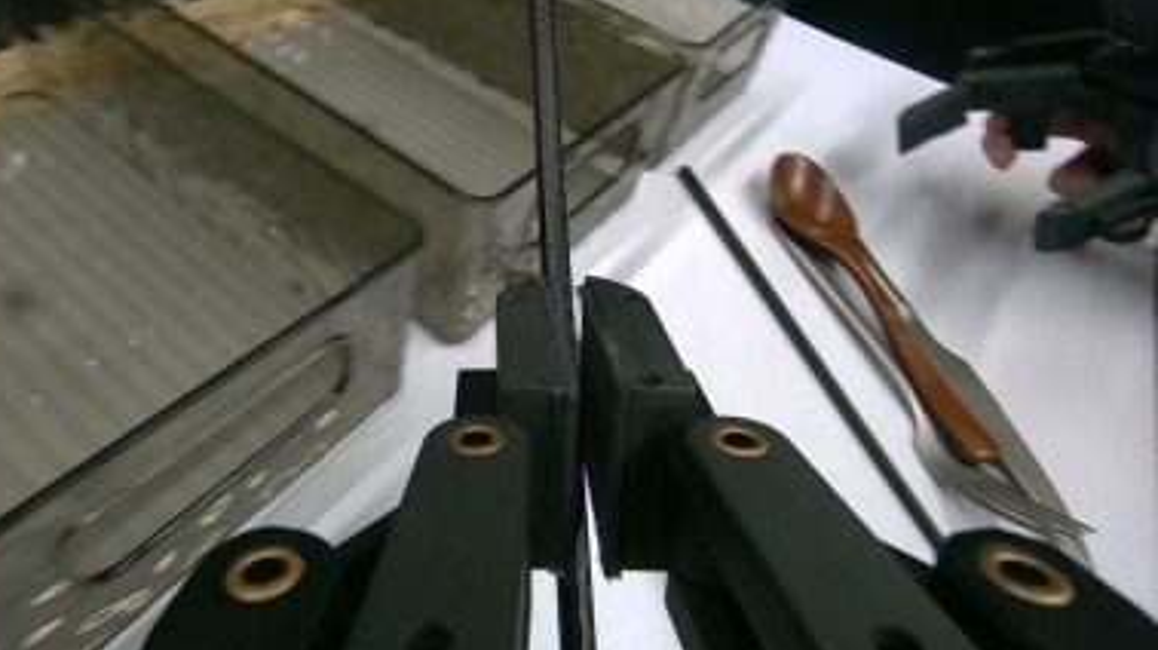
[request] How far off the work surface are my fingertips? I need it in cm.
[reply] roughly 13.0 centimeters
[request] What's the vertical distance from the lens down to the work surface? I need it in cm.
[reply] roughly 21.6 centimeters
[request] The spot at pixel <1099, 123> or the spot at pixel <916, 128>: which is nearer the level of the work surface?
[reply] the spot at pixel <916, 128>
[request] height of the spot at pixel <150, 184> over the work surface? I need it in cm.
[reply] roughly 0.0 centimeters
